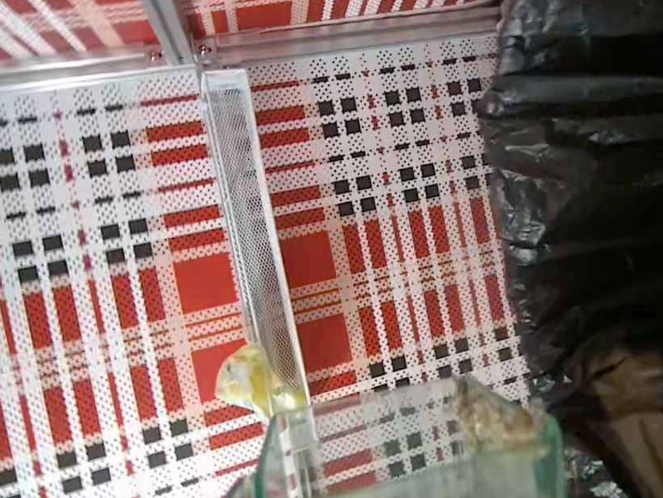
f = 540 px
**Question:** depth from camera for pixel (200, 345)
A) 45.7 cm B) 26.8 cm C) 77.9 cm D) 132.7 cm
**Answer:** C

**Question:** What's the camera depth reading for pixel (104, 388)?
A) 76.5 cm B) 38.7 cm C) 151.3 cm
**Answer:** A

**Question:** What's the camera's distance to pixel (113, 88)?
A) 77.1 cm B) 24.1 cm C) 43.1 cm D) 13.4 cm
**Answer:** A

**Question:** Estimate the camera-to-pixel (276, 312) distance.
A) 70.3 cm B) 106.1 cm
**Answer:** A

